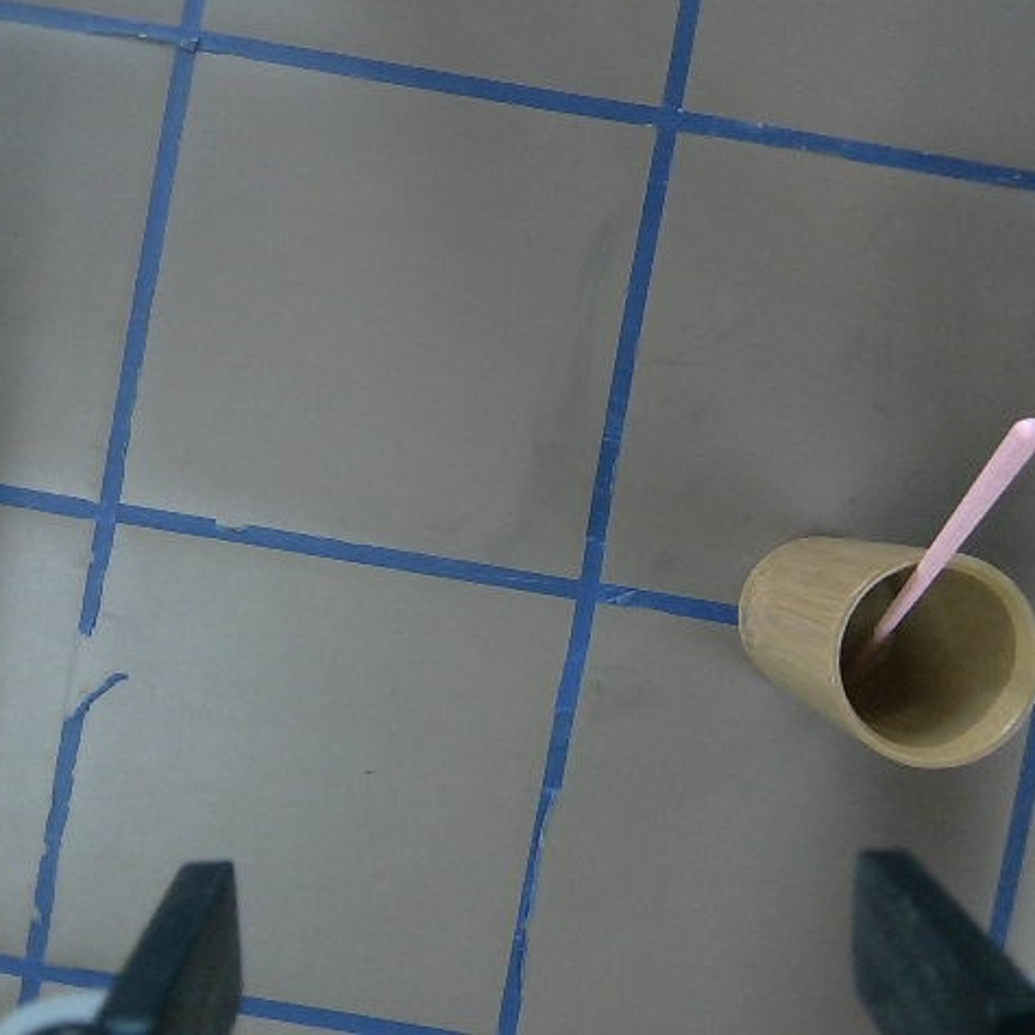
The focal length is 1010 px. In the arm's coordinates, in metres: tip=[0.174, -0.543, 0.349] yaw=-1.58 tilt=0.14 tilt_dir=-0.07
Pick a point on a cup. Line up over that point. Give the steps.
Cup: at (951, 685)
Spot straight below the gripper: (490, 654)
Offset right in the image ≈ 0.192 m
Offset up in the image ≈ -0.009 m
Image right, in the arm's axes = (cos(yaw), sin(yaw)) = (cos(-1.58), sin(-1.58)) = (-0.009, -1.000)
Image up, in the arm's axes = (-sin(yaw), cos(yaw)) = (1.000, -0.009)
Move = offset right · image right + offset up · image up = 0.192 · (-0.009, -1.000) + (-0.009) · (1.000, -0.009) = (-0.011, -0.192) m
Goal = tip + move = (0.174, -0.543) + (-0.011, -0.192) = (0.163, -0.735) m
Distance to move = √((-0.011)² + (-0.192)²) = 0.192 m
Lined up before moving (within 0.02 m)? 0.192 ≥ 0.02, so no
